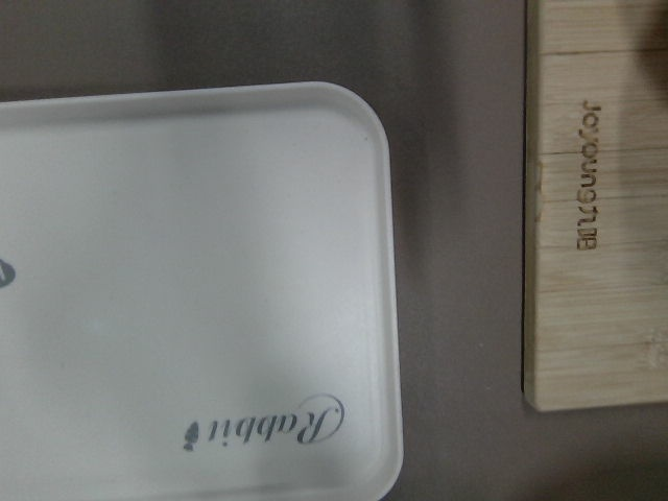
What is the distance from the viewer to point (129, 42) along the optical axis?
22.8 centimetres

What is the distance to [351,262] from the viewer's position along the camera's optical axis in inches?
9.85

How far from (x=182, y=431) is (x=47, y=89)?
0.187 m

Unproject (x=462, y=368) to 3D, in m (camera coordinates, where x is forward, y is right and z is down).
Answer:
(0.262, 0.069, 0.065)

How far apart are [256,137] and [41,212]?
0.114 metres

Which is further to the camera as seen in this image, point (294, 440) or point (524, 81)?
point (294, 440)

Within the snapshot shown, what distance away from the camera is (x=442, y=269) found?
0.253 meters

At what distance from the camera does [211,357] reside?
25.6 centimetres

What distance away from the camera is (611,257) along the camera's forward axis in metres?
0.238

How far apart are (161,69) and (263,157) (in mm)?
63

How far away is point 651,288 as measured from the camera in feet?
0.793

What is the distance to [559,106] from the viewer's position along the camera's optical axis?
0.225 m

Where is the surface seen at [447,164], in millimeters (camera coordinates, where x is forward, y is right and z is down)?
(243, 56, -43)

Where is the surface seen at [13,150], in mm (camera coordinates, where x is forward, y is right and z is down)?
(235, -157, -48)

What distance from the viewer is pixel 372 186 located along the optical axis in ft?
0.799

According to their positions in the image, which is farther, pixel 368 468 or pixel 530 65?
pixel 368 468

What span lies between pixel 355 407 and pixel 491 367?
0.077 m

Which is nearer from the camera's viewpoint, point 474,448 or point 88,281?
point 88,281

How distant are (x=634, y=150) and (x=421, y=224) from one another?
10.6cm

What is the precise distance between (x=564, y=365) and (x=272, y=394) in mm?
153

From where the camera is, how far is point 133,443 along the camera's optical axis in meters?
0.263
